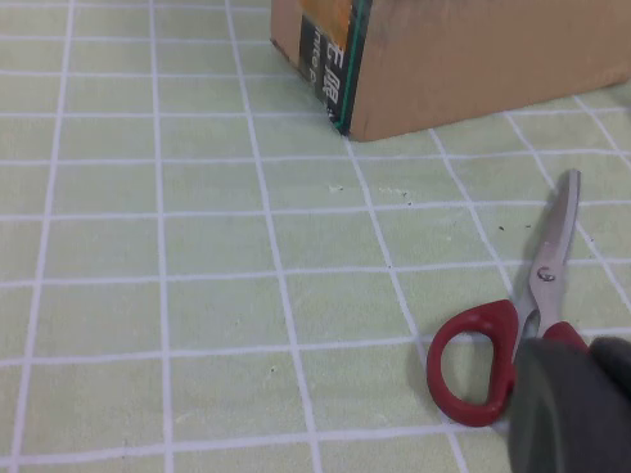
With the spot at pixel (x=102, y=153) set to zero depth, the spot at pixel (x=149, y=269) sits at -2 in.
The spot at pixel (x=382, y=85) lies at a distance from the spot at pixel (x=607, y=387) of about 12 in.
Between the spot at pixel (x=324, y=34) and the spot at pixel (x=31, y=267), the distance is 7 in.
